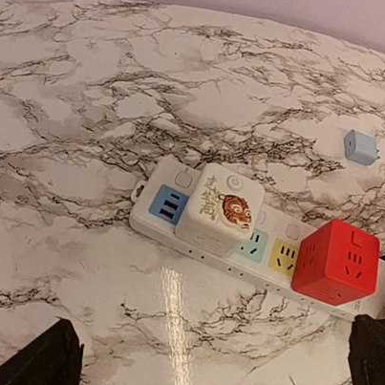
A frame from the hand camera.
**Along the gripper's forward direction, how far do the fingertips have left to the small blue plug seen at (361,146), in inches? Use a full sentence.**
The along-axis distance from the fingertips to the small blue plug seen at (361,146) works out to 13.5 in.

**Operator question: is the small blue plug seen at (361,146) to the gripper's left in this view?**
Nope

